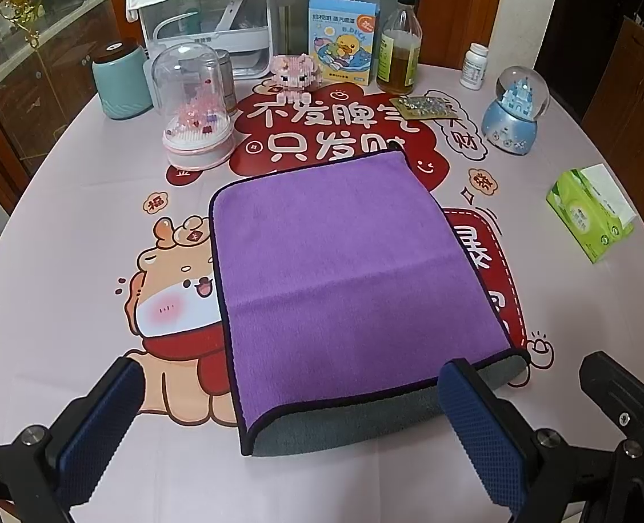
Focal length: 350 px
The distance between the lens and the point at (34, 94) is 40.6 inches.
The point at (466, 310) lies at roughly 14.3 inches from the camera.
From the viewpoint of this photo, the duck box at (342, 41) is 22.0 inches away.
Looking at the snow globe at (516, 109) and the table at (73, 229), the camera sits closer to the table.
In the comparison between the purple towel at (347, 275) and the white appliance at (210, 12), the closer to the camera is the purple towel.
